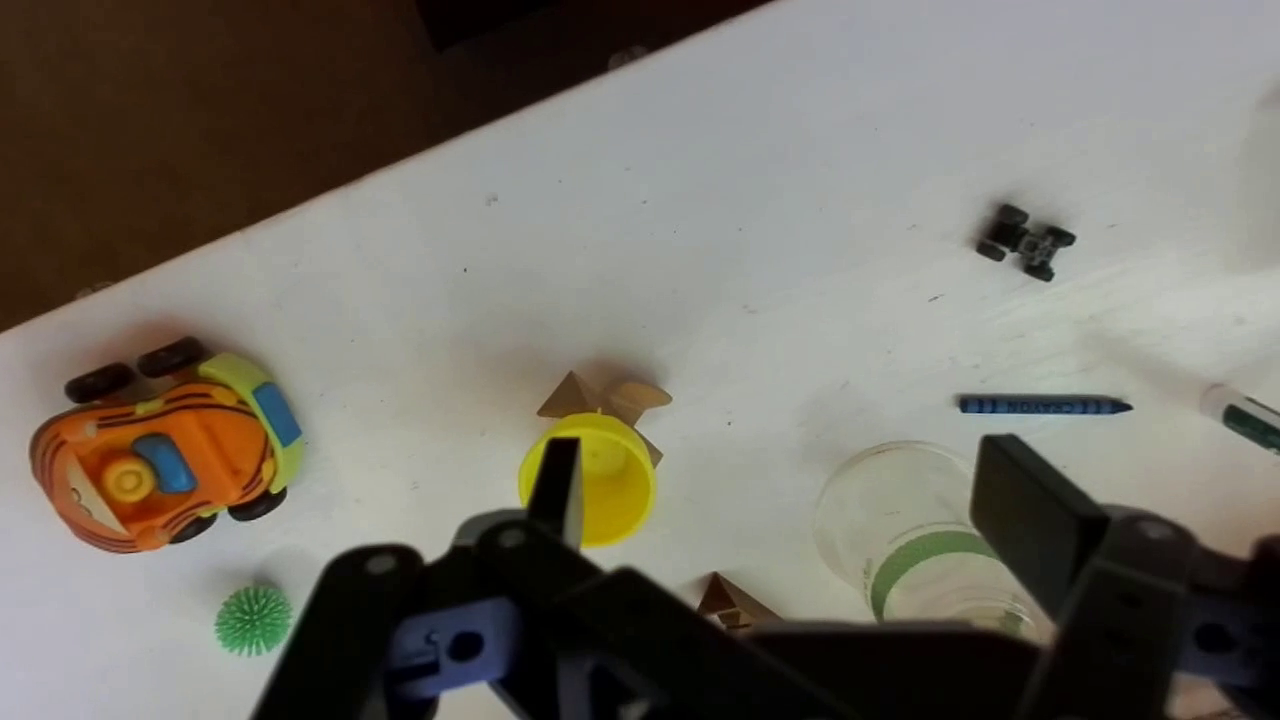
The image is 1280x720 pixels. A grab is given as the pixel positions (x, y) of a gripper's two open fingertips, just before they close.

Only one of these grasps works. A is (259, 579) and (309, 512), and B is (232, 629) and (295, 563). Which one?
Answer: B

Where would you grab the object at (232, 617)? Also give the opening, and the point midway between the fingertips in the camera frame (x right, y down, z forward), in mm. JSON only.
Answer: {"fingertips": [[224, 573], [309, 626]], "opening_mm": 56, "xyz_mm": [-217, 135, 421]}

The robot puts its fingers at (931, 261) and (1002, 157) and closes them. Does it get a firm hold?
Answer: No

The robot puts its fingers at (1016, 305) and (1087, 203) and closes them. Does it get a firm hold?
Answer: Yes

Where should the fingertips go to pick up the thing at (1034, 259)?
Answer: [[1007, 295], [1069, 200]]

